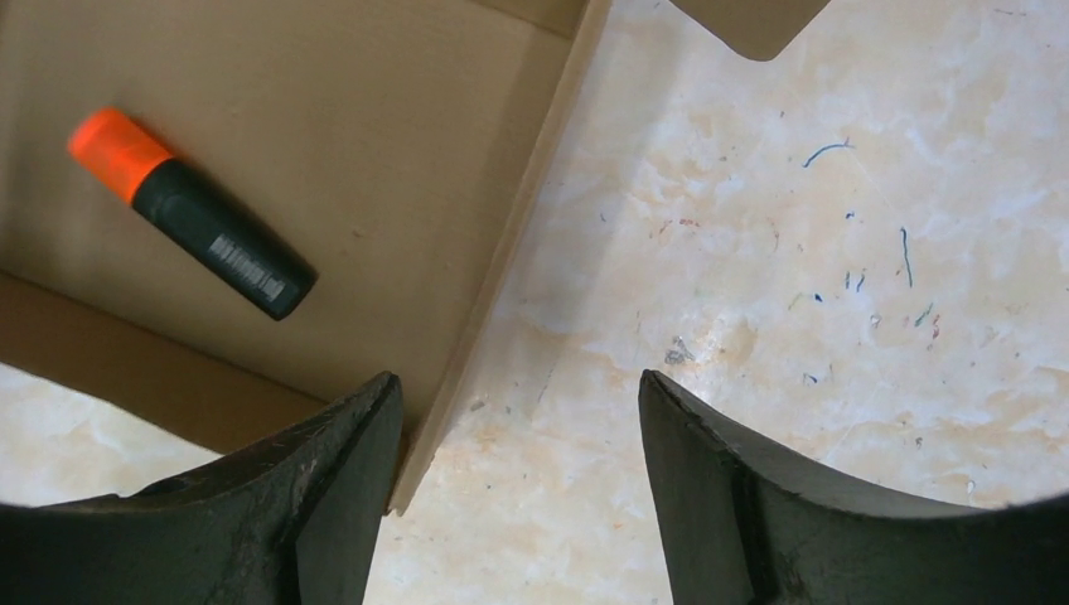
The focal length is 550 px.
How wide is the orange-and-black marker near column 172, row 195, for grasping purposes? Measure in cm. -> 2.7 cm
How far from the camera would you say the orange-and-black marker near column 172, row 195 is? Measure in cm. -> 21.2 cm
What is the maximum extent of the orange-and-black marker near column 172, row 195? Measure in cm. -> 10.7 cm
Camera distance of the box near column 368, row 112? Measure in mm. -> 222 mm
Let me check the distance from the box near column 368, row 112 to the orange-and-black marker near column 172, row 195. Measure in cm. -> 8.3 cm
